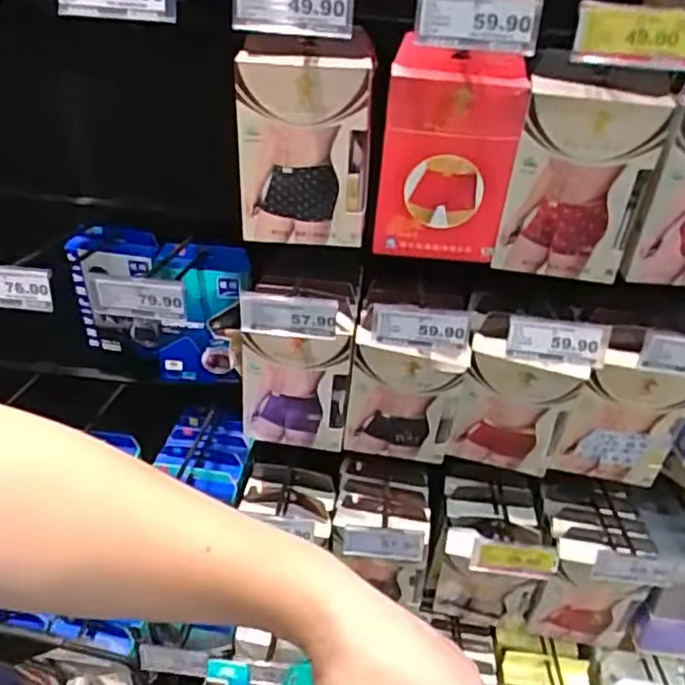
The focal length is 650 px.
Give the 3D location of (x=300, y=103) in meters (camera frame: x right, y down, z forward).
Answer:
(-0.041, -0.231, 0.633)

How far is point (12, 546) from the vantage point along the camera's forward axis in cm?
30.0

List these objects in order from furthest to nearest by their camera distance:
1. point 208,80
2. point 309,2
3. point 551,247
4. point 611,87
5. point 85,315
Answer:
point 85,315 → point 208,80 → point 551,247 → point 611,87 → point 309,2

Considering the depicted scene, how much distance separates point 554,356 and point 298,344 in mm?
282

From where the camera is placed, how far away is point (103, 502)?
1.034ft

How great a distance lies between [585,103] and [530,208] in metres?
0.109

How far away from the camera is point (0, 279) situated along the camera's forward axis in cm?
65.8

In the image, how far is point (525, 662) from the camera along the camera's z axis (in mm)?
991

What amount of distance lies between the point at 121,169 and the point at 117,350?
0.882 feet

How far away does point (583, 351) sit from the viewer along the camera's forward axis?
656 mm

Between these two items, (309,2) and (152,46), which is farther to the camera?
(152,46)

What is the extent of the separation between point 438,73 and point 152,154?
1.511 ft

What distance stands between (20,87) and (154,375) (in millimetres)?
446

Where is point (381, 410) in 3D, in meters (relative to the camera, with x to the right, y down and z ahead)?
(0.047, 0.082, 0.792)

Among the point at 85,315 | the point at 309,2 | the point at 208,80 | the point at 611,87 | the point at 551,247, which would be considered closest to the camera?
the point at 309,2

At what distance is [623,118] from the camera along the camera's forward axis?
607mm

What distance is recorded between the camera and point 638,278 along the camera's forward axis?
706 mm

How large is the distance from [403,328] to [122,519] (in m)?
0.400

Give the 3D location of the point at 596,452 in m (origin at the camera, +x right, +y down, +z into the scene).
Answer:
(0.314, 0.136, 0.811)

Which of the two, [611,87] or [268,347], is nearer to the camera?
[611,87]

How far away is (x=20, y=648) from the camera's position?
0.512m

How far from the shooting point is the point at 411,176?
656mm

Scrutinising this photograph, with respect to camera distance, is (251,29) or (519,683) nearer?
(251,29)
